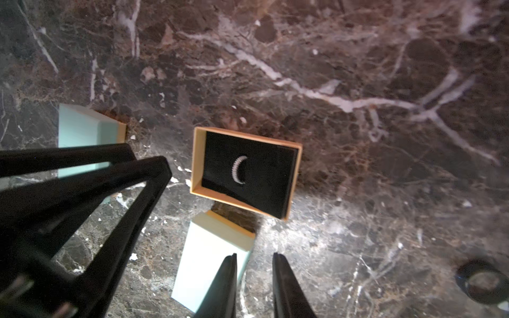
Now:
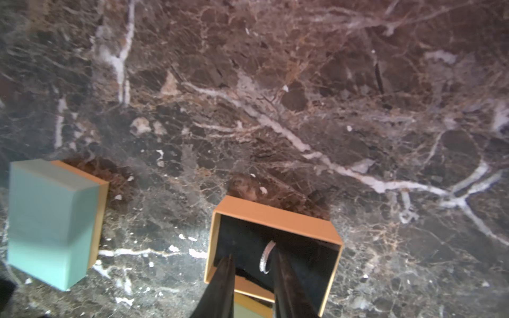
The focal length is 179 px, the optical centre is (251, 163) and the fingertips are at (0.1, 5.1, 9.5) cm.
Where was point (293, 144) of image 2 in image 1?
[266, 73]
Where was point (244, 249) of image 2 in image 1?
[225, 167]
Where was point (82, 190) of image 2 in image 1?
[105, 122]
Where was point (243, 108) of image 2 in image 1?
[223, 47]
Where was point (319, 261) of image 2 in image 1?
[280, 164]
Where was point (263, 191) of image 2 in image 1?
[243, 121]
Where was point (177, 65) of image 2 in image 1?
[172, 18]
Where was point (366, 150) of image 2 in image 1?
[332, 71]
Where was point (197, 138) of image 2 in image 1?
[188, 78]
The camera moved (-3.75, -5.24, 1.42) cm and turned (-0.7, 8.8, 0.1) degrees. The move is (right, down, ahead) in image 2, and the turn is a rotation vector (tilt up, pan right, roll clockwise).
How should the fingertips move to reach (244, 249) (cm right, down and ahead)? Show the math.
Same point in image 1: (225, 167)
Lens distortion: small
With the camera's turn undone = (225, 167) rotated by (0.7, -8.8, -0.1) degrees = (196, 165)
Parallax in y = 165 - 249 = -84 px
Pixels from centre = 165 - 163 = 2 px
Depth = (focal length * move down - pixels from centre * move ahead) / parallax = (179 * (-5.24) - 2 * 1.42) / (-84) = (-937.96 - 2.84) / (-84) = -940.8 / (-84) = 11.2 cm
Right of the camera ~ -0.5 cm
Down from the camera ~ 5.0 cm
Offset = (right, down, depth) - fingertips = (-0.5, 5.0, 11.2) - (0.1, 5.1, 9.5) = (-0.6, -0.1, 1.7) cm
Between the fingers? no
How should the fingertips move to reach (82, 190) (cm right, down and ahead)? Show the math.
Same point in image 1: (105, 122)
Lens distortion: small
With the camera's turn undone = (105, 122) rotated by (0.7, -8.8, -0.1) degrees = (51, 113)
Parallax in y = 113 - 190 = -77 px
Pixels from centre = 113 - 163 = -50 px
Depth = (focal length * move down - pixels from centre * move ahead) / parallax = (179 * (-5.24) - (-50) * 1.42) / (-77) = (-937.96 - (-71)) / (-77) = -866.96 / (-77) = 11.3 cm
Right of the camera = (x - centre x) * depth / focal length = (82 - 251) * 11.3 / 179 = -10.7 cm
Down from the camera = (y - centre y) * depth / focal length = (190 - 163) * 11.3 / 179 = 1.7 cm
Offset = (right, down, depth) - fingertips = (-10.7, 1.7, 11.3) - (0.1, 5.1, 9.5) = (-10.8, -3.4, 1.8) cm
Between the fingers? no
